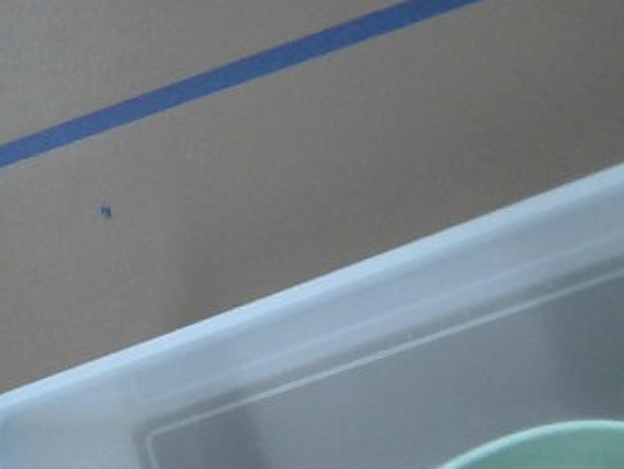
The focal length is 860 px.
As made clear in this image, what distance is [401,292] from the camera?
31.7cm

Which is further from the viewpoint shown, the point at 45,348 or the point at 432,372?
the point at 45,348

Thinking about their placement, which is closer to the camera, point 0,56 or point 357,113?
point 357,113

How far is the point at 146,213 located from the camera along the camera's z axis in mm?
346

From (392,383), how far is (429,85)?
0.365 feet

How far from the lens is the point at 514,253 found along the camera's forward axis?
313 mm

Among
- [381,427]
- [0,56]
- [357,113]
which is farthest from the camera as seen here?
[0,56]

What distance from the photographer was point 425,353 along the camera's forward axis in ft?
1.030

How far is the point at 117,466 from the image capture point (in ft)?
1.079

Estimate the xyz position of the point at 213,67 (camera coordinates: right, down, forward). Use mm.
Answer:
(-40, -68, 351)

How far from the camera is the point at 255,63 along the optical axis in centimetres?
34.8

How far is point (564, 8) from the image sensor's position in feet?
1.076

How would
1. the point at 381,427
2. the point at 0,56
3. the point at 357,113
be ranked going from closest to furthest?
the point at 381,427, the point at 357,113, the point at 0,56

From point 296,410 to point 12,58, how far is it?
0.198m

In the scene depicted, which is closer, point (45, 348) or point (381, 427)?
point (381, 427)

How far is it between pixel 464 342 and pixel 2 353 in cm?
18.7

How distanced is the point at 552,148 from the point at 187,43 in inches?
5.84

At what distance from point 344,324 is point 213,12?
13.9 cm

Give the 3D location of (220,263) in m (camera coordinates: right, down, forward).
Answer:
(-0.036, 0.011, 0.337)

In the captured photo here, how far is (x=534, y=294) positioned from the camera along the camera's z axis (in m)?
0.310

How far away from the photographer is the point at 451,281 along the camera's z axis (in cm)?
31.5

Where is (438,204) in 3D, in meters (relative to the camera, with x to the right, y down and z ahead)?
(0.046, -0.011, 0.324)

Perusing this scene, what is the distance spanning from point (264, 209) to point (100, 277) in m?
0.074
